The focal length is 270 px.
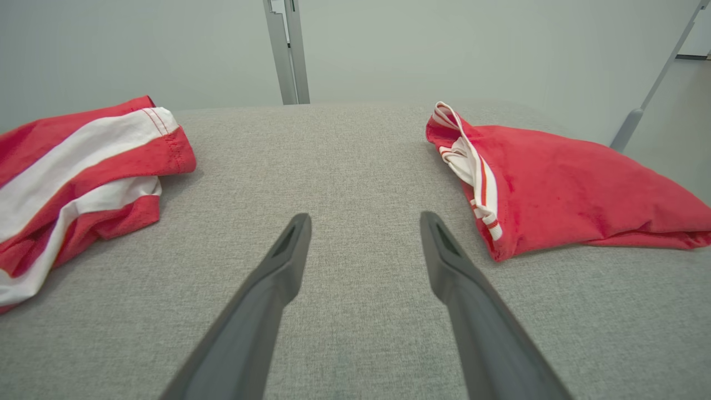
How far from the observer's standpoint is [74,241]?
0.188 metres

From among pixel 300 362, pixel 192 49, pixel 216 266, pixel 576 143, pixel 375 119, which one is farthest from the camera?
pixel 192 49

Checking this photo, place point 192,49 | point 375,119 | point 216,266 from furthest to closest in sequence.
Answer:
point 192,49, point 375,119, point 216,266

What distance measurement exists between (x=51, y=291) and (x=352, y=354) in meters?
0.211

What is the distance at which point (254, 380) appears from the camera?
60mm

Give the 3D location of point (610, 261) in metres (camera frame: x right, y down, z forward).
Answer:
(0.196, 0.048, 0.200)

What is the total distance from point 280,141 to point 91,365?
0.243m

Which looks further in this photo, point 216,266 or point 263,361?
point 216,266

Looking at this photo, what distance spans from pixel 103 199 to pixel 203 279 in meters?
0.099

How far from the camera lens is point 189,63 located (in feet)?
2.036

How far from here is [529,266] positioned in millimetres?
196

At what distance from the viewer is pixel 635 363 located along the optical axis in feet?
0.493

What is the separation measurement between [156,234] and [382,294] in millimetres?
181

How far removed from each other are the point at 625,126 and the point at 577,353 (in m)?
1.030

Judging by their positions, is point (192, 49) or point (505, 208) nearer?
point (505, 208)

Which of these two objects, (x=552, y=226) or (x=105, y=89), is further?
(x=105, y=89)

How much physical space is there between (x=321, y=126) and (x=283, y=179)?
11.3 cm

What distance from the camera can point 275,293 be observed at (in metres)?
0.076

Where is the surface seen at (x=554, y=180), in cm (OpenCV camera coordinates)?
(16.4, -1.4, 21.8)

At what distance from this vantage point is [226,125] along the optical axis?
356 millimetres

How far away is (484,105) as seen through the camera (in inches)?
16.86

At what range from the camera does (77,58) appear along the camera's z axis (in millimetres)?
582

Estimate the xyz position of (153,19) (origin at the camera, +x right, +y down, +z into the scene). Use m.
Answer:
(-0.422, -0.378, 0.556)
